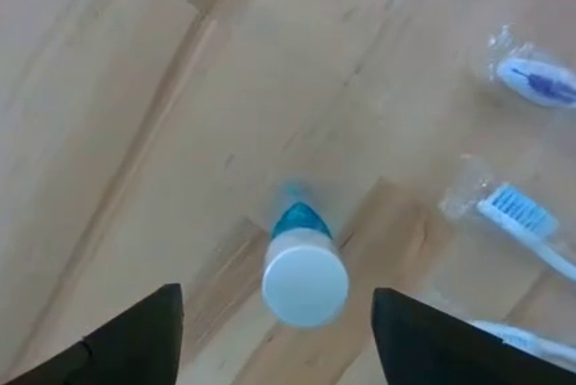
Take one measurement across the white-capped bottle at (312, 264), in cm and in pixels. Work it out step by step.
Actual span ≈ 2.0 cm
Endpoints: (265, 264), (344, 264)
Span in pixels = 344 - 265 = 79 px
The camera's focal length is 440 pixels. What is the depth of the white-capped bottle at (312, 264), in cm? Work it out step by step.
Distance from the camera = focal length * actual span / span in pixels = 440 * 2.0 / 79 = 11.1 cm
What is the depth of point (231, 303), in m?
0.22
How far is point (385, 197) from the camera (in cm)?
19.8
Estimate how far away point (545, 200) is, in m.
0.19
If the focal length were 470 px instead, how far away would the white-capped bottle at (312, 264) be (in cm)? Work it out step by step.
Distance from the camera = focal length * actual span / span in pixels = 470 * 2.0 / 79 = 11.9 cm
